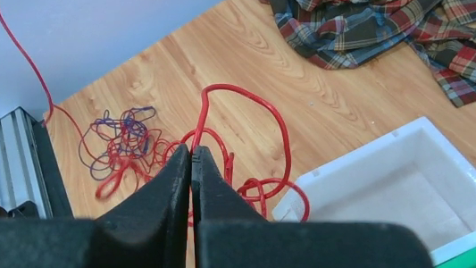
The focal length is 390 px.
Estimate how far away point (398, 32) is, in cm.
51.0
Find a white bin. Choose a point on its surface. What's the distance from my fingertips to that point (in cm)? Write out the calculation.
Where the fingertips would meet: at (194, 154), depth ≈ 14.9 cm
White bin: at (406, 182), depth ≈ 42.4 cm
Ahead = object depth - fingertip depth = 42.4 - 14.9 = 27.5 cm
Right of the fingertips ≈ 22.4 cm
Down from the fingertips ≈ 6.8 cm
Total distance = √(ahead² + right² + down²) = √(27.5² + 22.4² + 6.8²) = 36.1 cm
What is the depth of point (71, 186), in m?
0.563
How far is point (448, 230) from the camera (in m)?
0.386
